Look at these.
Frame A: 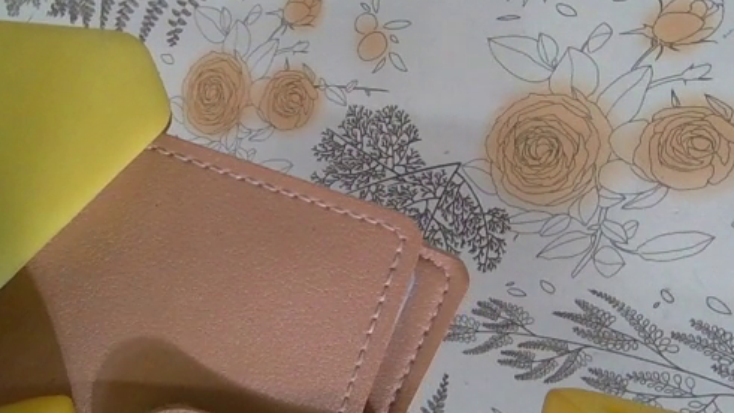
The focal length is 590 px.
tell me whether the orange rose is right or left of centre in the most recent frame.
Right

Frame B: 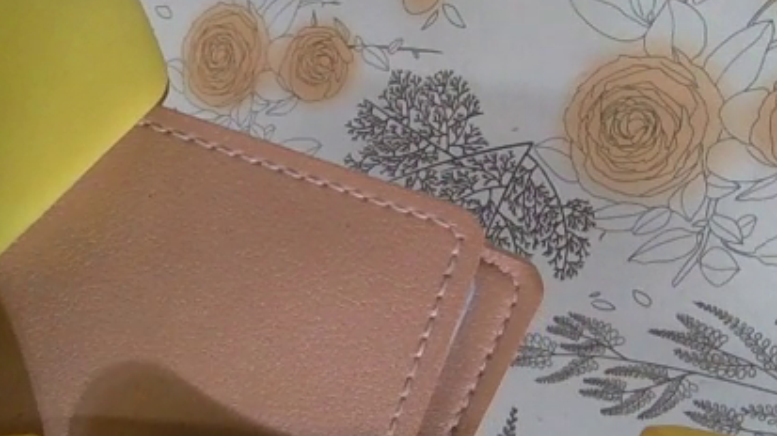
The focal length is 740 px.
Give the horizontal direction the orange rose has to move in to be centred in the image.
Left

